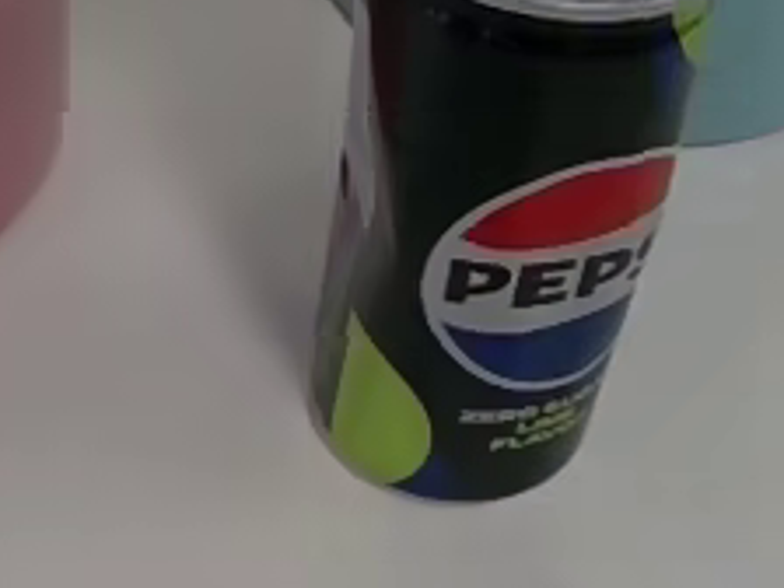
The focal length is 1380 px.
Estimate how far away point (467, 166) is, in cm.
19.1
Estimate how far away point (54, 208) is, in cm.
28.5
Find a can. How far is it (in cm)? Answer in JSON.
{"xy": [526, 61], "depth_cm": 18.0}
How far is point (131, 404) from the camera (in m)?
0.244
